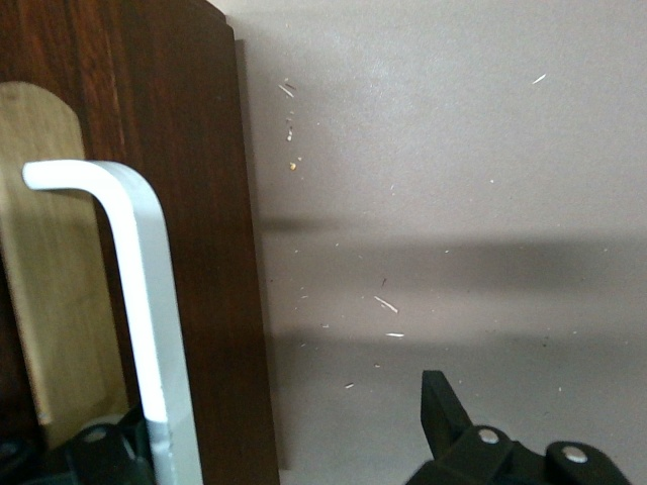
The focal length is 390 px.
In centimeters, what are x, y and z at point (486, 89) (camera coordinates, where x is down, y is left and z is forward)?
(-8.4, -8.5, 20.7)

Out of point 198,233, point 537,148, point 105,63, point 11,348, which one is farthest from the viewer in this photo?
point 537,148

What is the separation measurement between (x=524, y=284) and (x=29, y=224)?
0.748 ft

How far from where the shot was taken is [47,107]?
0.392 ft

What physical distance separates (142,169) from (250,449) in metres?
0.177

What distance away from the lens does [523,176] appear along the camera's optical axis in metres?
0.210

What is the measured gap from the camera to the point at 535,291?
0.724 ft

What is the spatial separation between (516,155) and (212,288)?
17.5 cm

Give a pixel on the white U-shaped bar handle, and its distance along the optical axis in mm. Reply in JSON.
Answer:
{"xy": [141, 302], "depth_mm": 111}

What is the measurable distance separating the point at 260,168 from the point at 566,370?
0.220 m

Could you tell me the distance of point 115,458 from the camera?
9.8 cm

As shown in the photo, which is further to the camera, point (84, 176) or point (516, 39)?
point (516, 39)

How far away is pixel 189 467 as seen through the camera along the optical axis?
12.7 centimetres

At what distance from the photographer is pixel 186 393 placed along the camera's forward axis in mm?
131

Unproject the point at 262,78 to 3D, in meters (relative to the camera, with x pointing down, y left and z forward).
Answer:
(-0.103, 0.039, 0.239)

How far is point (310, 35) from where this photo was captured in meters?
0.226

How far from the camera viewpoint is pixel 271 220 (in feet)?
0.840

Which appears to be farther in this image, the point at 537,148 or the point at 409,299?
the point at 409,299
